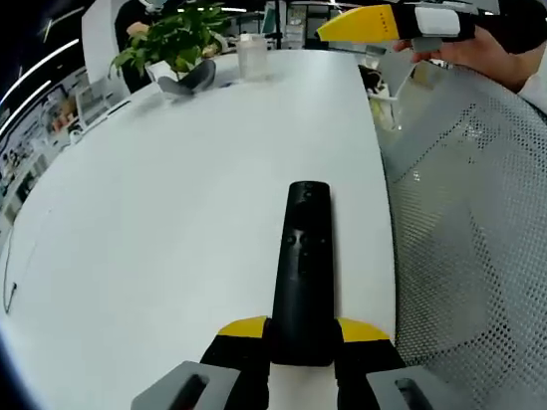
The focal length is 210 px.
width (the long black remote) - 3.6 centimetres
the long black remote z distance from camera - 10.2 centimetres
